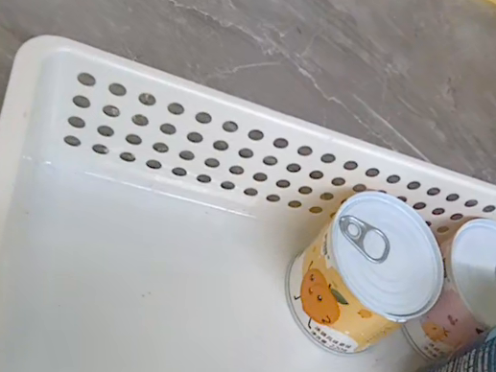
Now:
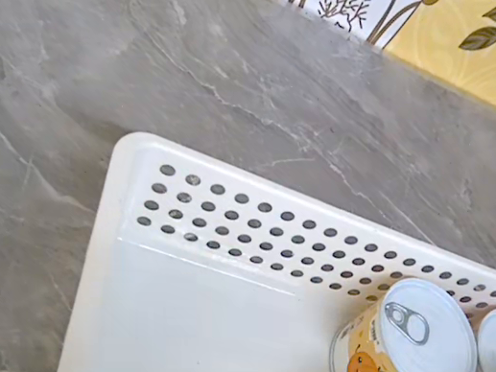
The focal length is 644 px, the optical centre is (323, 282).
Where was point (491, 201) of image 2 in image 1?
[476, 100]
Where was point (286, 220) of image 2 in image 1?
[229, 131]
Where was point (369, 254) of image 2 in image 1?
[327, 166]
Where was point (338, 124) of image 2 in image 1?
[305, 23]
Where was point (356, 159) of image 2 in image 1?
[327, 61]
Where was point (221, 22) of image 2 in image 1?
out of view
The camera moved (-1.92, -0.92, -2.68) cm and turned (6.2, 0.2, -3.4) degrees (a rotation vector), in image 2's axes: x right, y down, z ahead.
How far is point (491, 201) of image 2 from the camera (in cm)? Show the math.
In image 1: (476, 100)
Lens distortion: small, but non-square pixels can throw off triangulation
Depth ~ 62.4 cm
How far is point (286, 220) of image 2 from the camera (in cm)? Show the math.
In image 1: (229, 131)
Lens distortion: small, but non-square pixels can throw off triangulation
Depth ~ 37.8 cm
